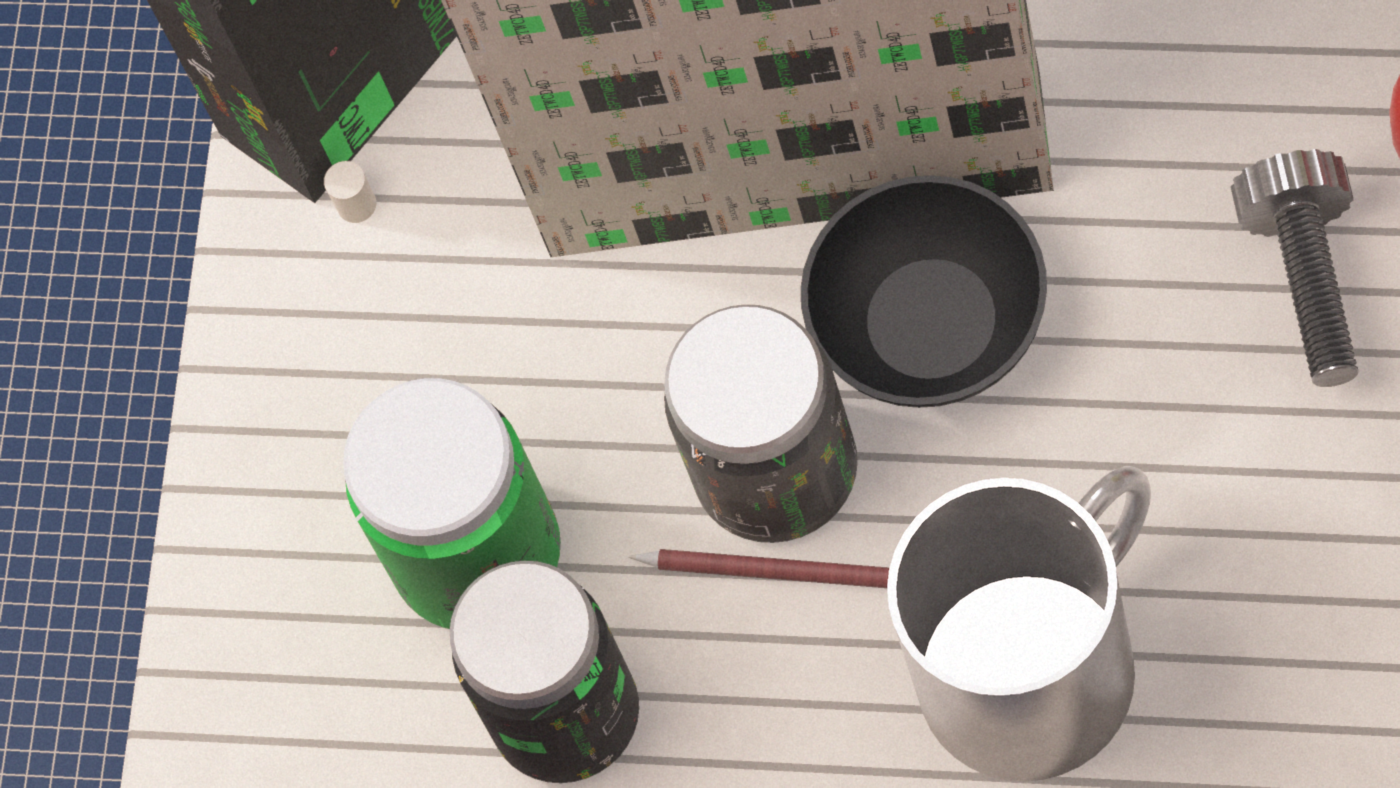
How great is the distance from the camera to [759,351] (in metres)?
2.119

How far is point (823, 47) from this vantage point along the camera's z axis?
209.4cm

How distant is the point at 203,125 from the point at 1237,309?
1189 mm

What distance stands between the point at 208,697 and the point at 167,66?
1.132 metres

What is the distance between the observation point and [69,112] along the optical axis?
10.778 ft

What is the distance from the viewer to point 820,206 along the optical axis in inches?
87.98

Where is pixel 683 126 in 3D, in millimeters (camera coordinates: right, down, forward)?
(-7, -107, 2151)

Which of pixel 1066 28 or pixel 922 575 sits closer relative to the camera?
pixel 922 575

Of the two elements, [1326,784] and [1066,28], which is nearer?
[1326,784]

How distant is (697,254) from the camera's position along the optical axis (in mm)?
2252

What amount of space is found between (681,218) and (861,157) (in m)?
0.088

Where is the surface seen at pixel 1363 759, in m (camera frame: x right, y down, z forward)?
(0.264, 0.145, 2.132)

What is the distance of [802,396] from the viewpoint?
2.110m

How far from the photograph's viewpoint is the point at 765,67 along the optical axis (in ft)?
6.911

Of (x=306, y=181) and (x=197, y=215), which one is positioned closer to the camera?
(x=306, y=181)

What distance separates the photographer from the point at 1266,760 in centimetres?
213.8

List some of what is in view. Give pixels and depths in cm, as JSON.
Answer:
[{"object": "pen", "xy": [766, 568], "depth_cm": 218.8}, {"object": "bolt", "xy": [1298, 221], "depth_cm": 218.6}]

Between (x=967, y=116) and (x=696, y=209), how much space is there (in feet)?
0.430
